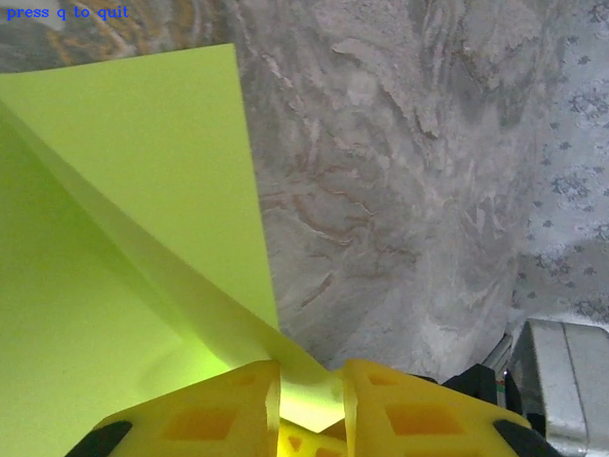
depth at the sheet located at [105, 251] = 4 inches
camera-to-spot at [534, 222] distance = 24 inches
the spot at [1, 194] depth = 3 inches
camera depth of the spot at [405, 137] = 9 inches
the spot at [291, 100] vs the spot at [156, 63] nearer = the spot at [156, 63]
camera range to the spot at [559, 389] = 4 inches
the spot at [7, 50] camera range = 3 inches
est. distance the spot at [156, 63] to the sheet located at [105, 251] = 2 inches
